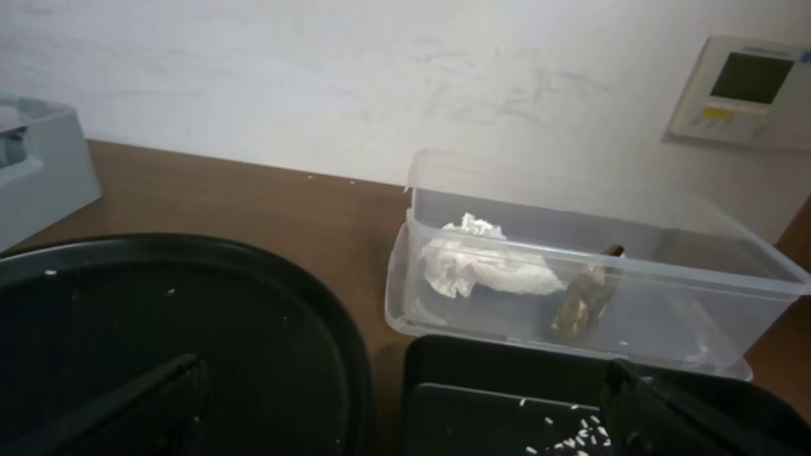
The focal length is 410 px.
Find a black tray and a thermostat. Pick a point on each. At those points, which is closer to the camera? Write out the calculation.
Black tray: at (122, 303), depth ≈ 33.8 cm
Thermostat: at (744, 105), depth ≈ 52.8 cm
Comparison: 33.8 < 52.8
Closer: black tray
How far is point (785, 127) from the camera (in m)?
0.537
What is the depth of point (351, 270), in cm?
42.7
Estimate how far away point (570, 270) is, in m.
0.302
